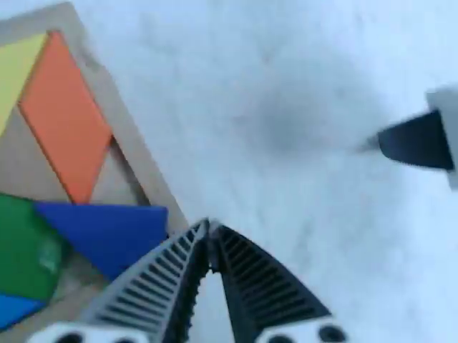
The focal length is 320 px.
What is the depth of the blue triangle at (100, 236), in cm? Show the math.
True size ≈ 2.5 cm
Edge pixels: (99, 271), (102, 205)
Size in pixels = √((102 - 99)² + (271 - 205)²) = 66 px
Depth = focal length × true size / size in pixels = 320 × 2.5 / 66 = 12.1 cm
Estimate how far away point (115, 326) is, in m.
0.08
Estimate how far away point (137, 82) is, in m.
0.15
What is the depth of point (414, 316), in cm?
17.2
